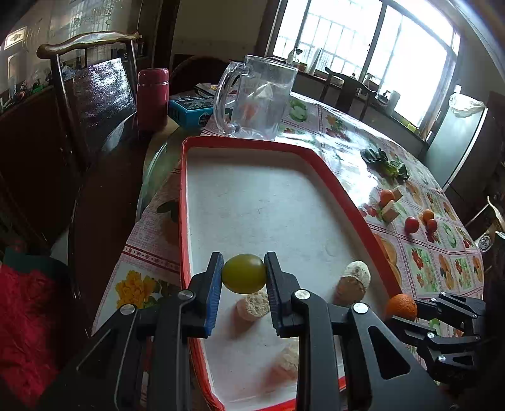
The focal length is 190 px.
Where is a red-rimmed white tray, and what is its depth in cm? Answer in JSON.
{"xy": [341, 190], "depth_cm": 24.2}
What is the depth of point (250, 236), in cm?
19.1
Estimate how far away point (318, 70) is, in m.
1.263
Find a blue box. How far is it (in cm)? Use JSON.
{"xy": [189, 111], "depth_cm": 30.1}
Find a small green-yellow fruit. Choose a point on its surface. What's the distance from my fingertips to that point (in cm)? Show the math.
Where the fingertips would meet: pixel (242, 258), depth: about 13.1 cm
Small green-yellow fruit: pixel (244, 273), depth: about 10.7 cm
Forward = object depth - fingertip depth = 10.7 - 13.1 = -2.4 cm
Right of the fingertips: about 0.1 cm
Down from the fingertips: about 0.3 cm
Straight-line distance = sqrt(forward^2 + right^2 + down^2) = sqrt((-2.4)^2 + 0.1^2 + 0.3^2) = 2.4 cm
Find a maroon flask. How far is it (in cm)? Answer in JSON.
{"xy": [152, 98], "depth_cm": 30.4}
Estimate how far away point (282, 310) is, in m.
0.072
